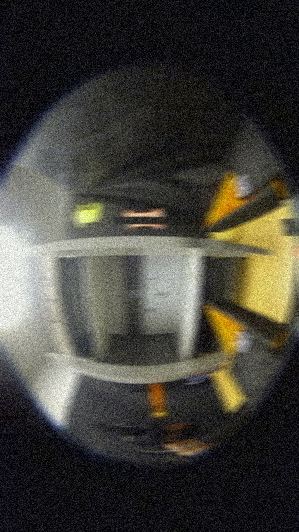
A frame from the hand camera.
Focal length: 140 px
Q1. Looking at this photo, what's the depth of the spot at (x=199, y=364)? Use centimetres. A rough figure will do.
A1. 44 centimetres.

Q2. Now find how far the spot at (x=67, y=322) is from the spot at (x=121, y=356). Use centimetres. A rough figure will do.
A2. 33 centimetres.

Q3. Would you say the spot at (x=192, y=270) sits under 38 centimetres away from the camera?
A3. No.

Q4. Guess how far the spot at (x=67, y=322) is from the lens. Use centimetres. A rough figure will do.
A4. 43 centimetres.

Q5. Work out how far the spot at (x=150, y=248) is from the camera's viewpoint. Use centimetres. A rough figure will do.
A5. 18 centimetres.

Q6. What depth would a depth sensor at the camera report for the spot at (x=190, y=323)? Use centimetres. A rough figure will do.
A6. 50 centimetres.

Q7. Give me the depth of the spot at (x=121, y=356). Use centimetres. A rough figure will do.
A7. 52 centimetres.

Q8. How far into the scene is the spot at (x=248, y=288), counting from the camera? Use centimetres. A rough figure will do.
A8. 47 centimetres.

